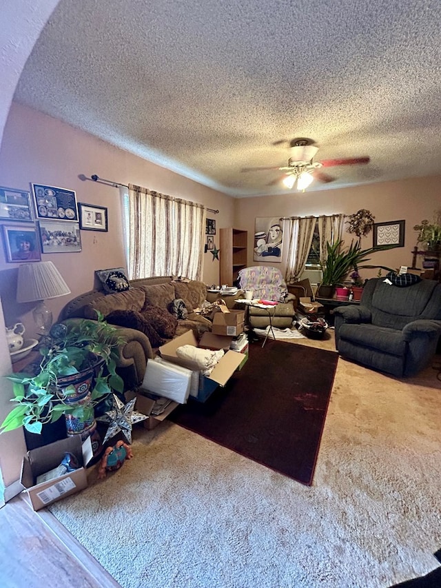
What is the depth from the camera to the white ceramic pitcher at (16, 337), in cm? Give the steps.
Edge pixels: (16, 323), (16, 351)
Physical size parallel to the image plane ≈ 19.6 cm
Size in pixels = 351 - 323 = 28 px
Focal length ≈ 250 px
Distance from the camera = focal length * physical size / size in pixels = 250 * 19.6 / 28 = 175.0 cm
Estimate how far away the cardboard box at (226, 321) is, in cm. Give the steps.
Edge pixels: (212, 323), (244, 323)
Physical size parallel to the image plane ≈ 33.9 cm
Size in pixels = 244 - 212 = 32 px
Distance from the camera = focal length * physical size / size in pixels = 250 * 33.9 / 32 = 264.8 cm
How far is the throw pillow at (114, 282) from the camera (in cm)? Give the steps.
Edge pixels: (94, 282), (129, 282)
Physical size parallel to the image plane ≈ 37.6 cm
Size in pixels = 129 - 94 = 35 px
Distance from the camera = focal length * physical size / size in pixels = 250 * 37.6 / 35 = 268.6 cm
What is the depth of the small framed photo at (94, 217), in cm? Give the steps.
Edge pixels: (78, 217), (107, 217)
Physical size parallel to the image plane ≈ 30.1 cm
Size in pixels = 107 - 78 = 29 px
Distance from the camera = focal length * physical size / size in pixels = 250 * 30.1 / 29 = 259.5 cm
